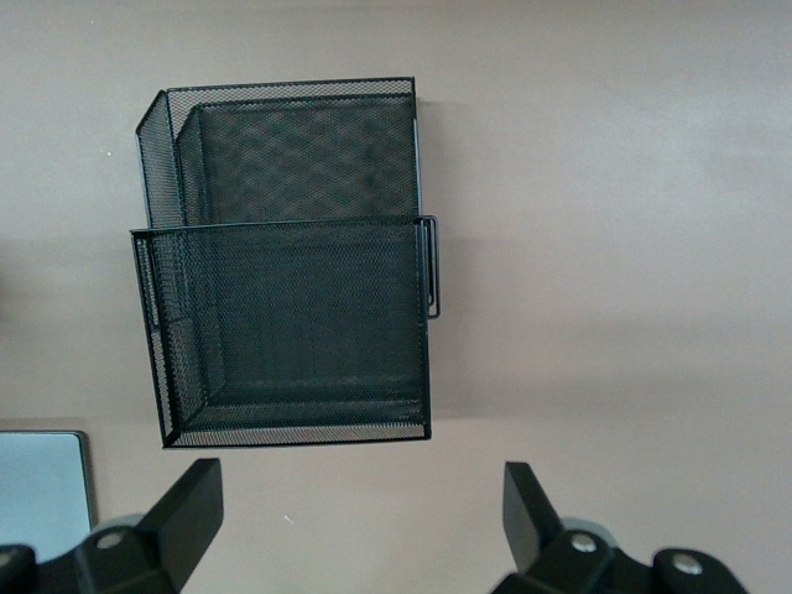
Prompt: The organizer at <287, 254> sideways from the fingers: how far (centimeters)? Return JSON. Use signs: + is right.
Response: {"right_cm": -11.3}

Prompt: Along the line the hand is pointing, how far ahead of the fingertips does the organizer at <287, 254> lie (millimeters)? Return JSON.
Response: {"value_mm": 397}

